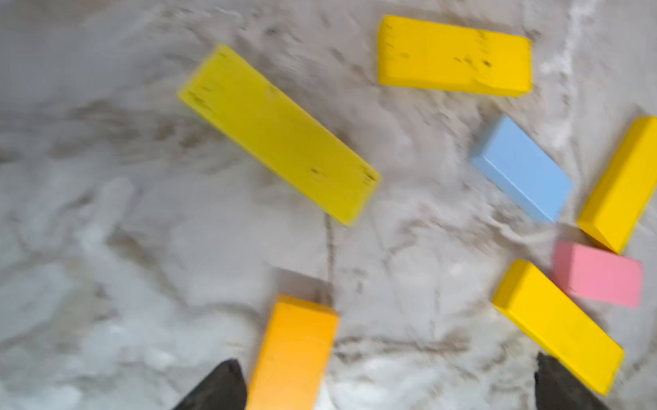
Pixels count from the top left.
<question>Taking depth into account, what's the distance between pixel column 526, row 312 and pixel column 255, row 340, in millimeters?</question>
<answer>143 mm.</answer>
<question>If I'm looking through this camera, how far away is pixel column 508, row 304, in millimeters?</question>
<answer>186 mm.</answer>
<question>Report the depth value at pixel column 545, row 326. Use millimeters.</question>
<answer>189 mm.</answer>
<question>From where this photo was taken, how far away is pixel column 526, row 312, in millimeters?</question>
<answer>186 mm.</answer>
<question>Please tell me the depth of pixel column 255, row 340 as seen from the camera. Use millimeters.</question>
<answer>178 mm.</answer>
